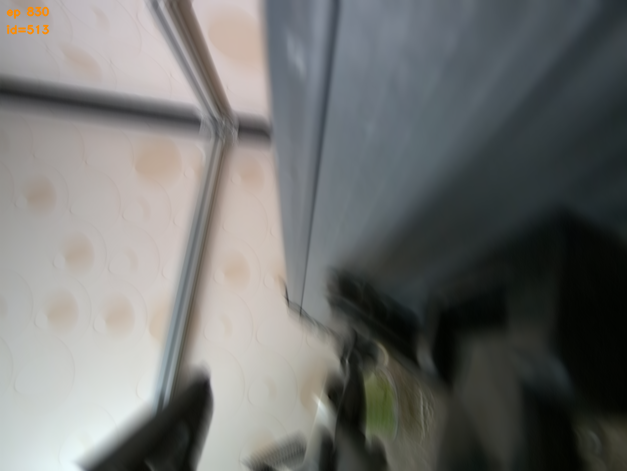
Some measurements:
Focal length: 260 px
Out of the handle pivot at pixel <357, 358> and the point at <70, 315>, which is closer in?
The handle pivot at pixel <357, 358>.
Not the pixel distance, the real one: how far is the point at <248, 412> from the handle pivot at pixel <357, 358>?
Roughly 53.9cm.
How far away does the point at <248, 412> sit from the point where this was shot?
Roughly 56.7cm.
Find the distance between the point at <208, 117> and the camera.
Roughly 62.6cm.
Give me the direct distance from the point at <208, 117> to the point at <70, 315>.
Roughly 48.8cm.
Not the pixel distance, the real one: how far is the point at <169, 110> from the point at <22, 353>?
Roughly 56.0cm.
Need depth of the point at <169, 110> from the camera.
Roughly 66.6cm.
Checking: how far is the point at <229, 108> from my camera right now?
Roughly 63.9cm.
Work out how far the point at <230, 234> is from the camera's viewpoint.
Roughly 64.1cm.
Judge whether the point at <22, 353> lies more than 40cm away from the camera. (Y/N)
Y.
